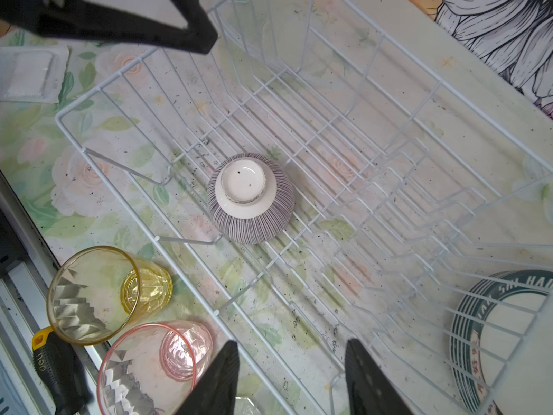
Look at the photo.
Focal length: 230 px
**Question:** lateral offset of the screwdriver from the gripper fingers?
**Answer:** 10.4 in left

**Question:** Tell me whether the jaws would still fall short of the screwdriver once pushed 8 in along their axis. Write 1 for yes and 0 for no.
**Answer:** 0

**Question:** How far above or below the gripper's pointing line is the screwdriver in the wrist camera image?
**Answer:** 6.3 in down

